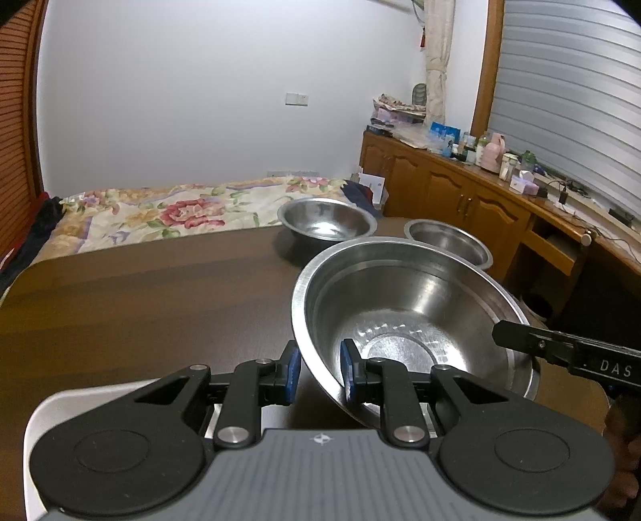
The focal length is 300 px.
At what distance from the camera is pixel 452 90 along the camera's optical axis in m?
1.680

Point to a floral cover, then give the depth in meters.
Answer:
(160,209), 1.032 meters

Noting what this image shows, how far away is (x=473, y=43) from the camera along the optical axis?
1369mm

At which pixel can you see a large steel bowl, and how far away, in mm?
[409,317], 236 mm

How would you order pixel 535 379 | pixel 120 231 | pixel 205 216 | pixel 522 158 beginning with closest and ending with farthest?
pixel 535 379
pixel 120 231
pixel 205 216
pixel 522 158

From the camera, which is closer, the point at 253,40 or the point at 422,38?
the point at 253,40

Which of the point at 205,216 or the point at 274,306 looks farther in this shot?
the point at 205,216

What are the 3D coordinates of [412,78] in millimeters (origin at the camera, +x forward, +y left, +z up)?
(1956, -712, 1628)

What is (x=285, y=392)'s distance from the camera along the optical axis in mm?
98

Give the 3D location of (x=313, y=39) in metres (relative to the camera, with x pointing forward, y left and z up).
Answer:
(1.572, 0.085, 1.656)

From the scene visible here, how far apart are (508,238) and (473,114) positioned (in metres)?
1.026

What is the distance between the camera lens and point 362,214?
1.351 feet

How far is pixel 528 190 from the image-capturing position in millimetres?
1132

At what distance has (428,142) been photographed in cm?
161.2

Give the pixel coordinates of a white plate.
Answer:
(36, 433)

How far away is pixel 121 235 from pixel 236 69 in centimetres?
141.1

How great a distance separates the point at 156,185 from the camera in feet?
5.705

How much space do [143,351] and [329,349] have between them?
15.7cm

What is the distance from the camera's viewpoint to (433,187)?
1558 mm

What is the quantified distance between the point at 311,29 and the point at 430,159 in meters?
1.254

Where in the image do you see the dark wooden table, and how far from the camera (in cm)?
[140,289], 27.4 cm
